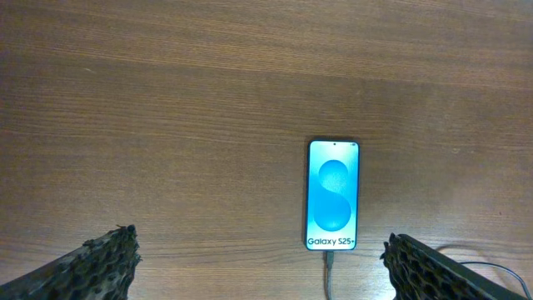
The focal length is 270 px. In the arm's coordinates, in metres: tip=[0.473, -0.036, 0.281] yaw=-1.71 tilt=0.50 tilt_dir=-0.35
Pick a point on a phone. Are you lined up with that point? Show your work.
Phone: pixel (334, 154)
Where the gripper would land: (242, 181)
Error right in the image ≈ 0.130 m
Error up in the image ≈ 0.039 m
Image right, in the arm's axes = (cos(yaw), sin(yaw)) = (cos(-1.71), sin(-1.71)) = (-0.139, -0.990)
Image up, in the arm's axes = (-sin(yaw), cos(yaw)) = (0.990, -0.139)
Move = error right · image right + error up · image up = 0.130 · (-0.139, -0.990) + 0.039 · (0.990, -0.139) = (0.021, -0.134) m
Target = tip + move = (0.473, -0.036) + (0.021, -0.134) = (0.494, -0.170) m
Length of the move = √(0.021² + (-0.134)²) = 0.136 m
Lined up (within 0.02 m)? 0.136 ≥ 0.02, so no
